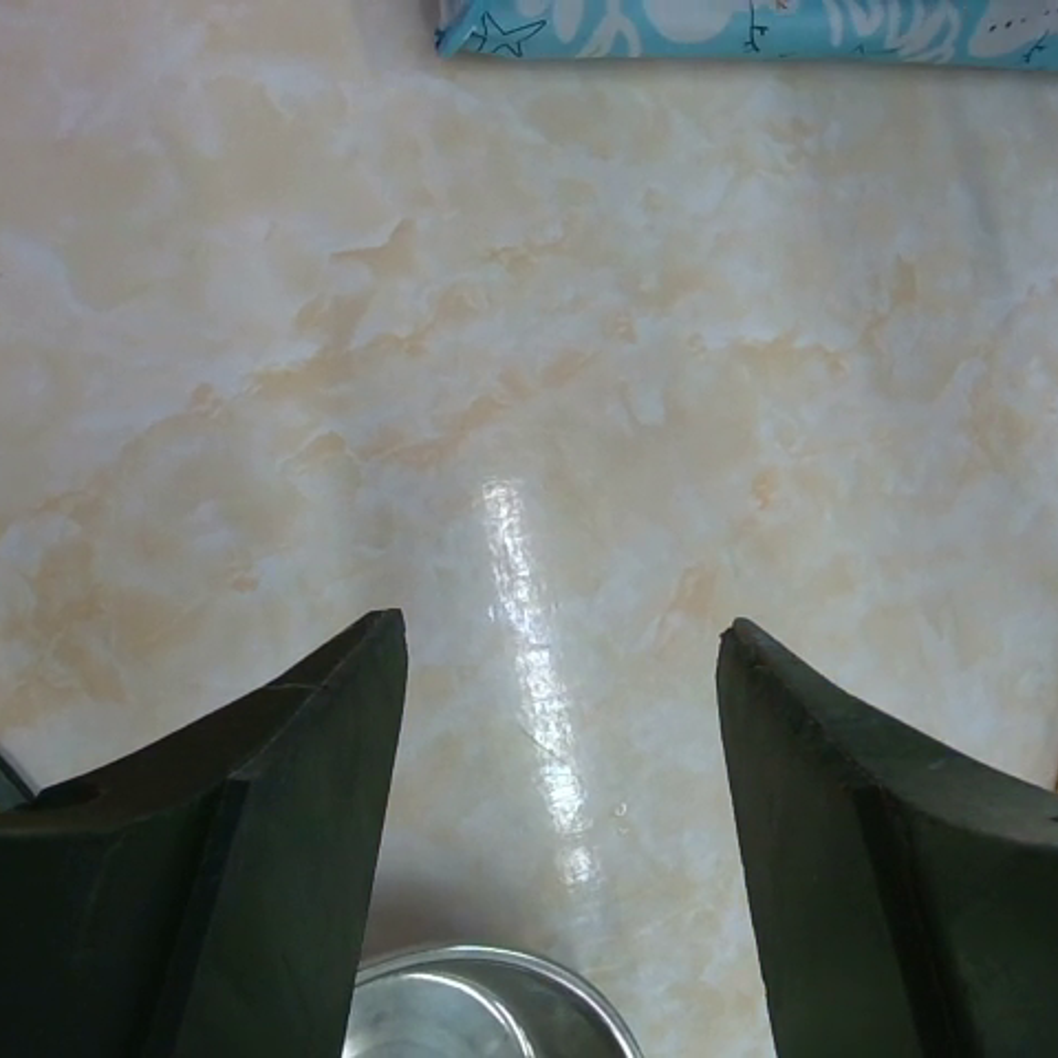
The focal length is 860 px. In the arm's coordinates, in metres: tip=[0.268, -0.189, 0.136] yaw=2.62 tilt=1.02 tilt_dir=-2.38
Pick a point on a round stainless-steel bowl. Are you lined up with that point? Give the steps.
Round stainless-steel bowl: pixel (463, 1001)
Where the gripper would land, going straight down: (389, 626)
Gap right in the picture ≈ 0.025 m
Gap up in the picture ≈ -0.114 m
Picture right, in the arm's axes = (cos(yaw), sin(yaw)) = (cos(2.62), sin(2.62)) = (-0.867, 0.498)
Picture up, in the arm's axes = (-sin(yaw), cos(yaw)) = (-0.498, -0.867)
Move = gap right × picture right + gap up × picture up = 0.025 × (-0.867, 0.498) + (-0.114) × (-0.498, -0.867) = (0.035, 0.111) m
Target = tip + move = (0.268, -0.189) + (0.035, 0.111) = (0.303, -0.078) m
Length of the move = √(0.035² + 0.111²) = 0.116 m
Lined up (within 0.02 m)? 0.116 ≥ 0.02, so no
